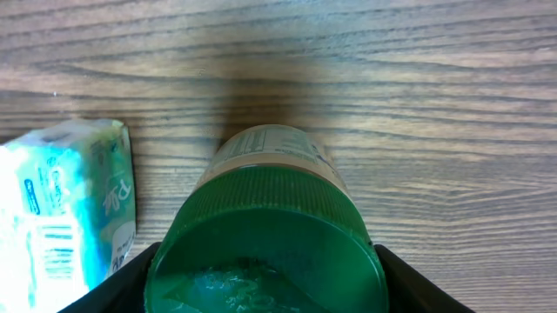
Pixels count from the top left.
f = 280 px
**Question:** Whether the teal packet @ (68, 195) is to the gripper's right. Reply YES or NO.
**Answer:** NO

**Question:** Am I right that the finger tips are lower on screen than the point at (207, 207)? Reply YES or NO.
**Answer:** YES

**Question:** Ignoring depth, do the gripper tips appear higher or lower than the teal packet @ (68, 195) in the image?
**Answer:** lower

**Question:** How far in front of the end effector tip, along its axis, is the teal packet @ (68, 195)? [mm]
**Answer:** 16 mm

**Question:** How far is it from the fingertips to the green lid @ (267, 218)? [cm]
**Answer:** 3.3 cm

